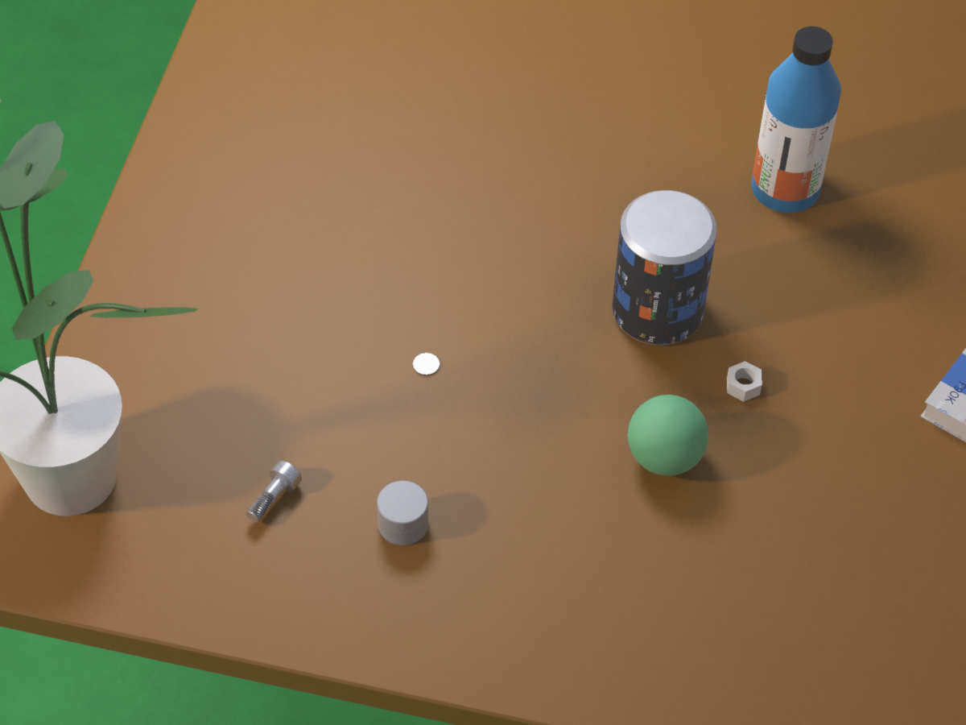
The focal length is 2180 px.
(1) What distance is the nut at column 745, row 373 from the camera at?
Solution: 171 cm.
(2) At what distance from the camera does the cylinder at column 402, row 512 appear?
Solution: 160 cm.
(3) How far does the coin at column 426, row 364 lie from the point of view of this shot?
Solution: 172 cm.
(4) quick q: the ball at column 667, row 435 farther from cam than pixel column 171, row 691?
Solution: No.
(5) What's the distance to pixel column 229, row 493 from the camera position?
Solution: 165 cm.
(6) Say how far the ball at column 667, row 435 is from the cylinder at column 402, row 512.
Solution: 20 cm.
